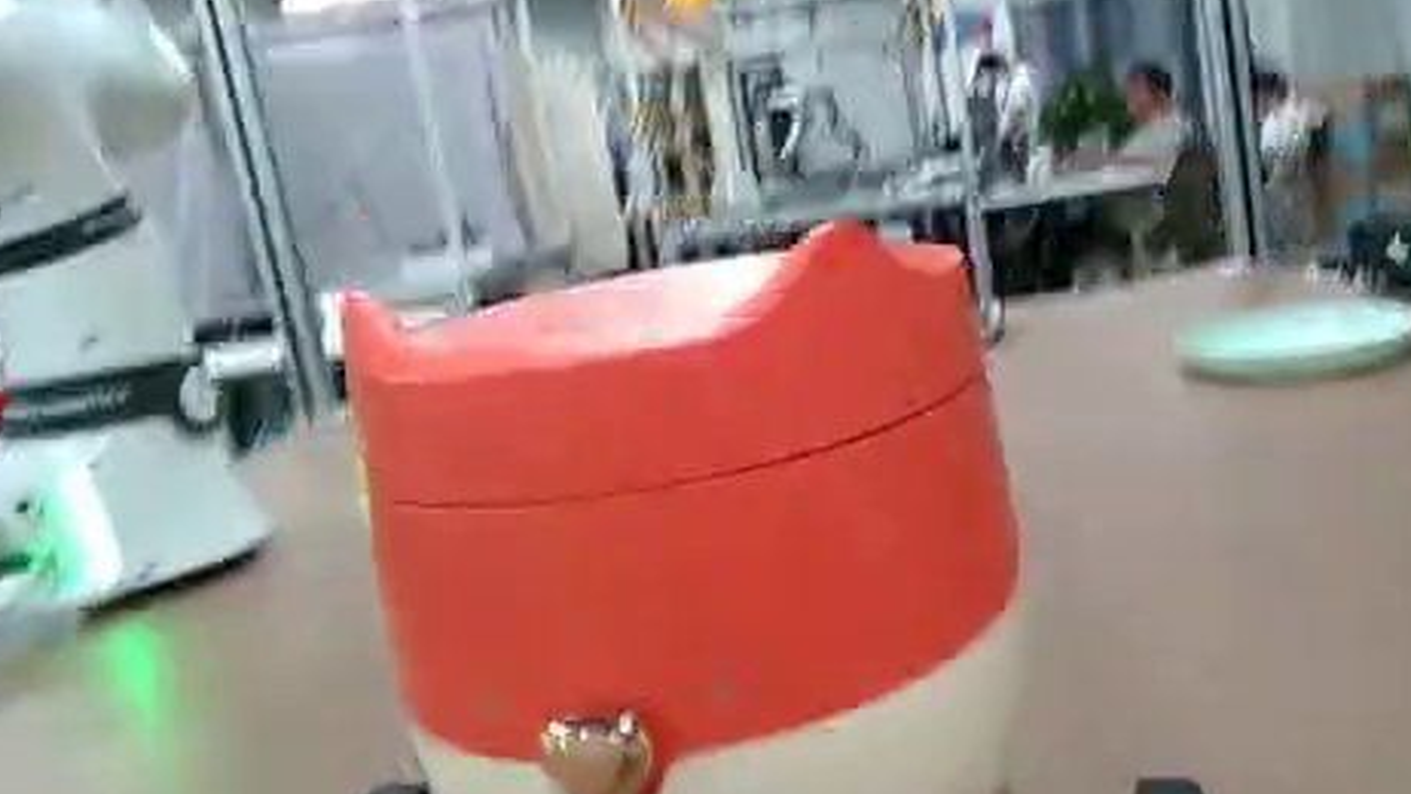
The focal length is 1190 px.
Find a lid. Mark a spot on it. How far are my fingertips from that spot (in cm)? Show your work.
Where the fingertips would meet: at (797, 786), depth ≈ 15.6 cm
Lid: at (719, 367), depth ≈ 24.9 cm
Forward = object depth - fingertip depth = 24.9 - 15.6 = 9.3 cm
Right of the fingertips ≈ -2.2 cm
Down from the fingertips ≈ -5.5 cm
Distance = sqrt(forward^2 + right^2 + down^2) = sqrt(9.3^2 + (-2.2)^2 + (-5.5)^2) = 11.0 cm
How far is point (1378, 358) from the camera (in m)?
0.865
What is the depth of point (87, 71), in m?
0.730
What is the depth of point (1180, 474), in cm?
68.4
